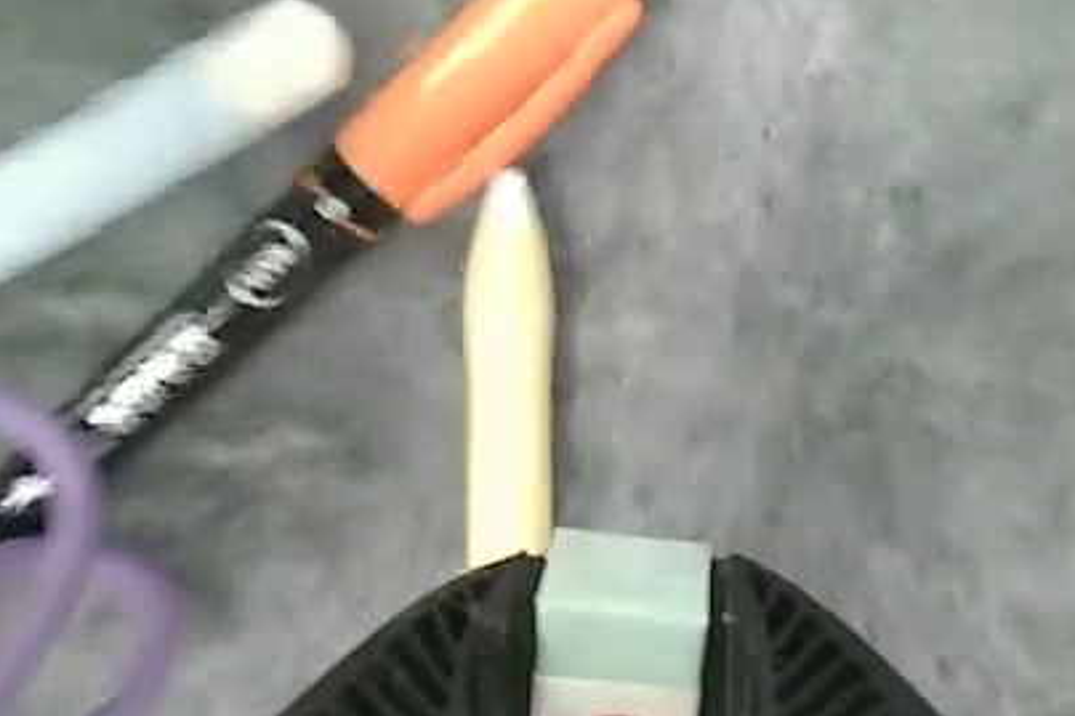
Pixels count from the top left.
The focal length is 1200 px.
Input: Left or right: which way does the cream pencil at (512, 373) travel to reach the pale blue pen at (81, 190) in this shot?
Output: left
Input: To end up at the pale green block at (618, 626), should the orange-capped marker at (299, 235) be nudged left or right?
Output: right
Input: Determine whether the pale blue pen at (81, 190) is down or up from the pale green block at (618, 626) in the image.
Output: up
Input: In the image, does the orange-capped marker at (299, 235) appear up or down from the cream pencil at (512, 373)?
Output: up
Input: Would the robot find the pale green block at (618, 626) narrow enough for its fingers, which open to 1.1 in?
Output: yes
